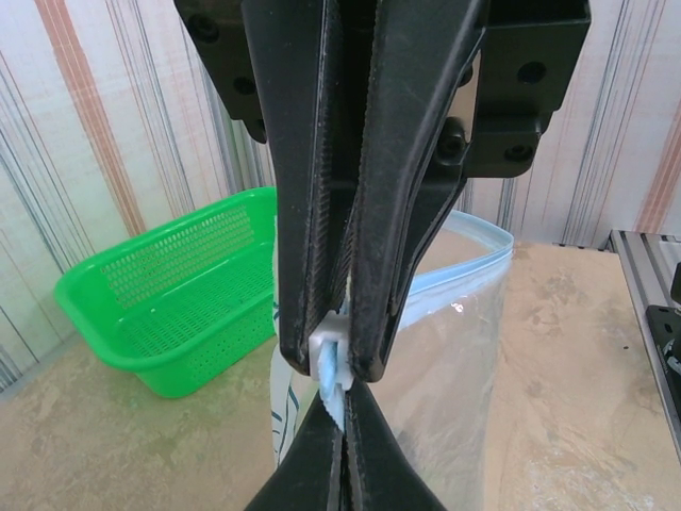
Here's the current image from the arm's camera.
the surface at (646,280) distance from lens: 594 mm.
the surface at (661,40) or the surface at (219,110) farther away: The surface at (219,110).
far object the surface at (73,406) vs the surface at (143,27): The surface at (143,27).
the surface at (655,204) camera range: 670 mm.
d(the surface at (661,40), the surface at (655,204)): 249 mm.
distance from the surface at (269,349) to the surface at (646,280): 545 mm.
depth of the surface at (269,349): 532 mm.
